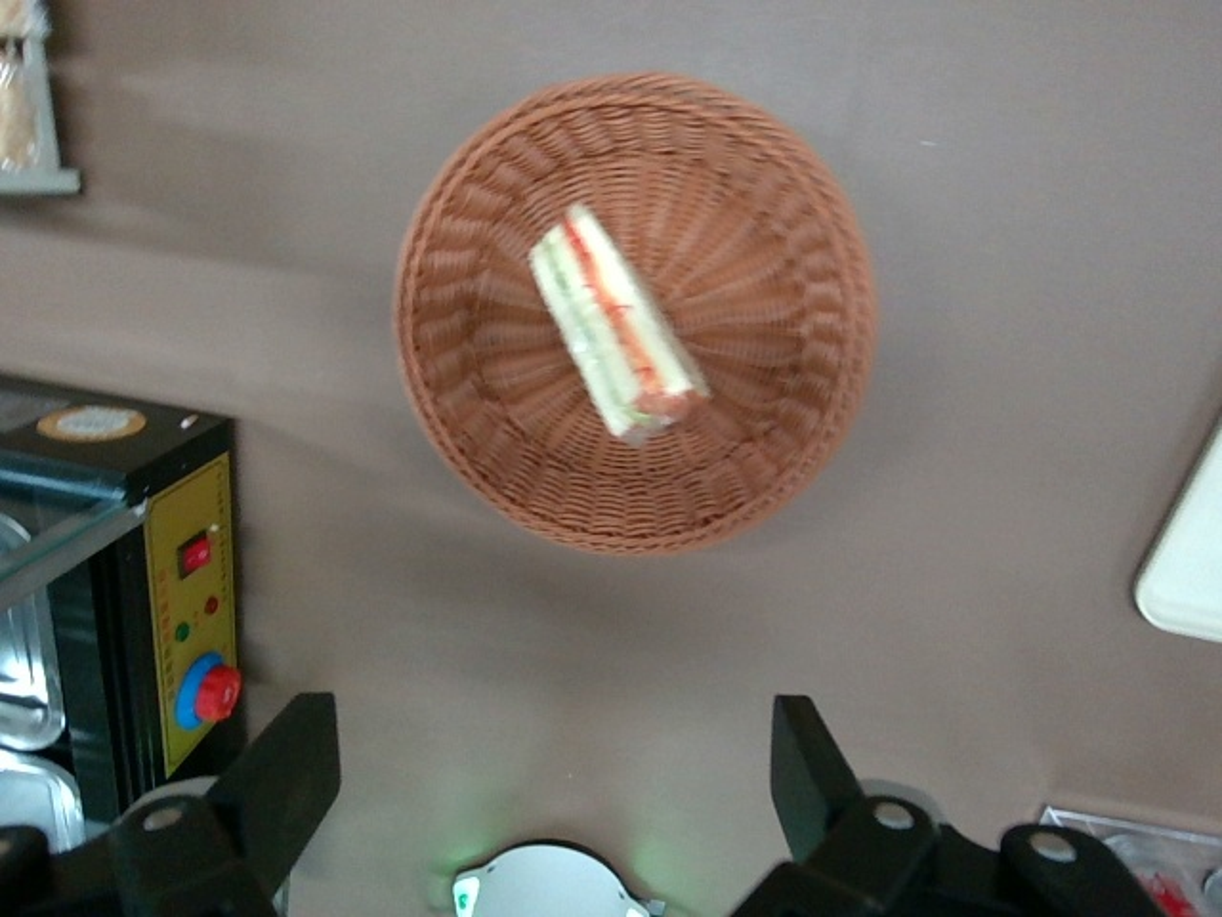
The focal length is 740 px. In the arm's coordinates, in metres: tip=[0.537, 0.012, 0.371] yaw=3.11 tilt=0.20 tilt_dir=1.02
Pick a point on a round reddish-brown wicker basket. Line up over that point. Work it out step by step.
Round reddish-brown wicker basket: at (478, 461)
Where the gripper would land: (636, 413)
Offset right in the picture ~ -0.113 m
Offset up in the picture ~ -0.060 m
Picture right, in the arm's axes = (cos(yaw), sin(yaw)) = (cos(3.11), sin(3.11)) = (-1.000, 0.032)
Picture up, in the arm's axes = (-sin(yaw), cos(yaw)) = (-0.032, -1.000)
Move = offset right * picture right + offset up * picture up = -0.113 * (-1.000, 0.032) + (-0.060) * (-0.032, -1.000) = (0.115, 0.056) m
New position = tip + move = (0.537, 0.012) + (0.115, 0.056) = (0.652, 0.068) m
Length of the move = sqrt(0.115**2 + 0.056**2) = 0.128 m
Already lined up (within 0.02 m)? 0.128 >= 0.02, so no
